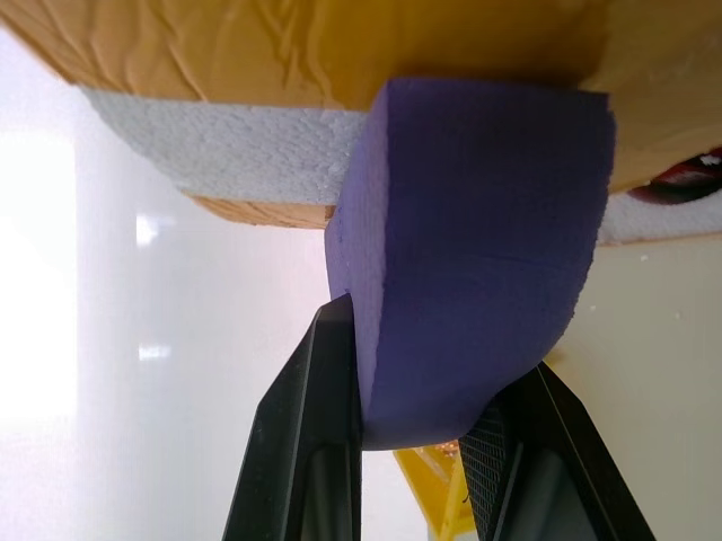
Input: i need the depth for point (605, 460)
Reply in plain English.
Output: 6.0 cm.
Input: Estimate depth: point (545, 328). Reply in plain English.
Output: Looks like 5.8 cm.
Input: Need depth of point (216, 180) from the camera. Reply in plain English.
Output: Somewhere near 8.2 cm.
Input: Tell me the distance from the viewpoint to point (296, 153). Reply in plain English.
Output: Estimated at 7.1 cm.
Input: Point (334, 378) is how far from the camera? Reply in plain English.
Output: About 6.4 cm from the camera.
